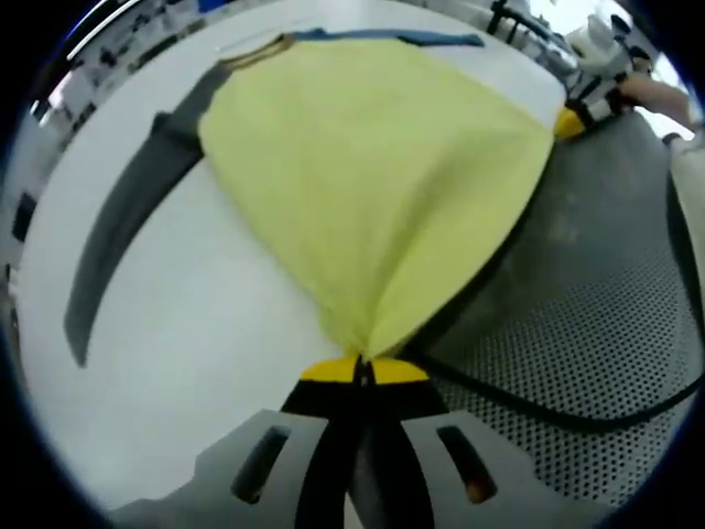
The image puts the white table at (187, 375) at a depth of 0.109 m.
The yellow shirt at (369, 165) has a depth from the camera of 0.168 m.
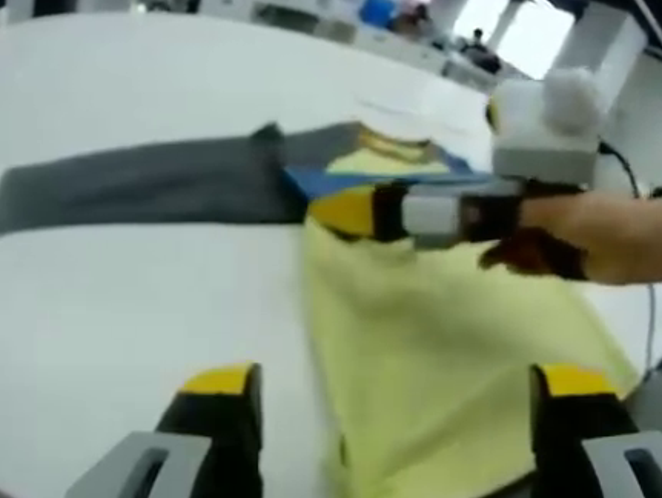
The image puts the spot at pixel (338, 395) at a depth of 0.163 m.
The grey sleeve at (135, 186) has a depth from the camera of 0.241 m.
